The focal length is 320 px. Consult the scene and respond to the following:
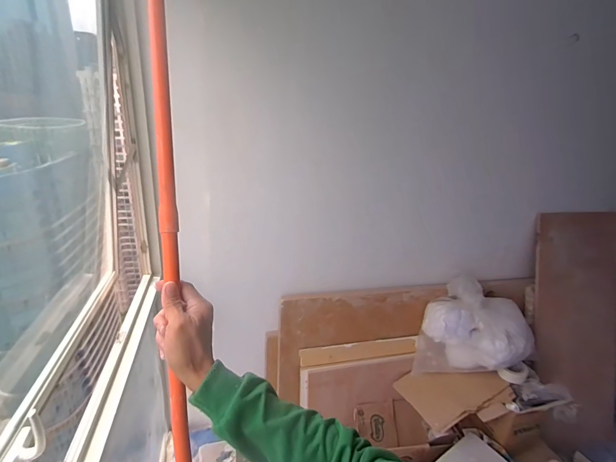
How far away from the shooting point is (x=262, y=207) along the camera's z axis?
145.3 cm

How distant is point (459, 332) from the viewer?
58.35 inches

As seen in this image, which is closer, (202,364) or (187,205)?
(202,364)

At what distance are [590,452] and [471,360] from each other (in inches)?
37.81

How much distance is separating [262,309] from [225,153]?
2.403ft

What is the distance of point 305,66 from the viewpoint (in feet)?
4.11

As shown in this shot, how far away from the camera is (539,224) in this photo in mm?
1676

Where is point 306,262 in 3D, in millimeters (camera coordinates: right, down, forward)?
(-7, 155, 1582)

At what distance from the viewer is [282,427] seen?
384 mm

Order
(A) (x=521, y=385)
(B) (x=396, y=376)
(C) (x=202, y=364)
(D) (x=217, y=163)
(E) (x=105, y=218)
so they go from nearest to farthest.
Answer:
(C) (x=202, y=364)
(E) (x=105, y=218)
(D) (x=217, y=163)
(A) (x=521, y=385)
(B) (x=396, y=376)

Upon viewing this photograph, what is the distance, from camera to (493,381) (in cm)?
143.7

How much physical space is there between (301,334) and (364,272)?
0.44 metres

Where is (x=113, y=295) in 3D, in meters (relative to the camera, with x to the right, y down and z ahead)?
(-0.695, 0.229, 1.158)

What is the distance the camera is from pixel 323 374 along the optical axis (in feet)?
5.02

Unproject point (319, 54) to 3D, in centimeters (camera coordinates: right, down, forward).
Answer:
(4.5, -67.2, 123.0)

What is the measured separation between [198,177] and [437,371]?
4.543ft

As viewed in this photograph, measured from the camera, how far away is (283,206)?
58.86 inches

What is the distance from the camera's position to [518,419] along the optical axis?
1346mm

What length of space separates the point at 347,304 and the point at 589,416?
4.891ft

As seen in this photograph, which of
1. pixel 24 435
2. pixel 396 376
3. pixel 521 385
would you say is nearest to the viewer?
pixel 24 435

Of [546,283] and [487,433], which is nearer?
[487,433]

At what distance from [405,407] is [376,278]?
2.131 feet

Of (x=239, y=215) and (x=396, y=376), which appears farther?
(x=396, y=376)
